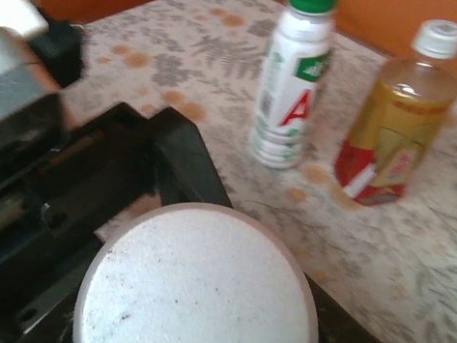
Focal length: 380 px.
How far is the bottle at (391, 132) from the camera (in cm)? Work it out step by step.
Physical size ≈ 18.3 cm
Edges: (355, 201), (450, 22)
Size in the image = sqrt((450 - 355)^2 + (201 - 22)^2) = 203 px
Depth = focal length * physical size / size in the image = 380 * 18.3 / 203 = 34.3 cm
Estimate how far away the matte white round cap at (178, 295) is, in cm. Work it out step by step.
Physical size ≈ 4.0 cm
Edges: (78, 295), (311, 295)
Size in the image = 311 - 78 = 233 px
Depth = focal length * physical size / size in the image = 380 * 4.0 / 233 = 6.5 cm
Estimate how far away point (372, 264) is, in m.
0.35
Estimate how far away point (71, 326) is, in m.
0.07
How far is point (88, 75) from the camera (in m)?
0.56
